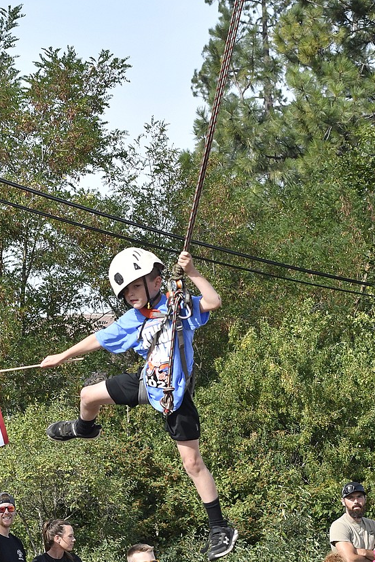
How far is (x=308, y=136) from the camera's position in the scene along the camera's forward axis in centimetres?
6872

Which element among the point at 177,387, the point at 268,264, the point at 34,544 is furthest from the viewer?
the point at 268,264

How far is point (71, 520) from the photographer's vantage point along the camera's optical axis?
45993mm

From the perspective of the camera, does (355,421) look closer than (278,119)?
Yes

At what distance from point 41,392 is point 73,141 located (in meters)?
4.33

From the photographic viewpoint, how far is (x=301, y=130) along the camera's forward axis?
6847 centimetres

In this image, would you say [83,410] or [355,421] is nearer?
[83,410]

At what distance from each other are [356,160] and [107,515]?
48.9 feet

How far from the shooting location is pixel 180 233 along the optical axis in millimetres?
55902

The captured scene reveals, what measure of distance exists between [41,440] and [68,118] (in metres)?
8.07

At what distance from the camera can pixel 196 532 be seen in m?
49.7

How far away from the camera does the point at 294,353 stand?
4928 centimetres

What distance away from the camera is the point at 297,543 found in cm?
4613

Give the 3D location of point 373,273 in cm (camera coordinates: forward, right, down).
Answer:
(5847, 352, -14)

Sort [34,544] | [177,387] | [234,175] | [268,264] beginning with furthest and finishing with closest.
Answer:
[234,175] → [268,264] → [34,544] → [177,387]

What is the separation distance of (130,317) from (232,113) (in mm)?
55781

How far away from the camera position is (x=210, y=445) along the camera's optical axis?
4949cm

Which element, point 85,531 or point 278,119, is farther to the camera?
point 278,119

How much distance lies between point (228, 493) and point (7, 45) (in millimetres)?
9227

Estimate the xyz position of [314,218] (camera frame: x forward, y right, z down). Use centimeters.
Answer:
(6474, 265, -130)

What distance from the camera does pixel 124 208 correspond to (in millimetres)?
55374

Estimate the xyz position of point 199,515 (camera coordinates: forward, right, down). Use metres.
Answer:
(49.81, 0.19, 3.77)

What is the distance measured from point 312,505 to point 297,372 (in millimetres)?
2210
